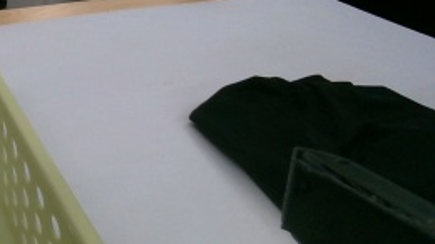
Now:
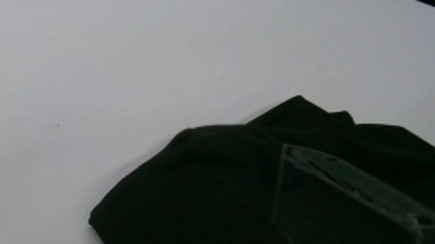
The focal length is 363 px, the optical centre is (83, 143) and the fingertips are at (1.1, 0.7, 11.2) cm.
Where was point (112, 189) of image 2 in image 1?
[205, 101]
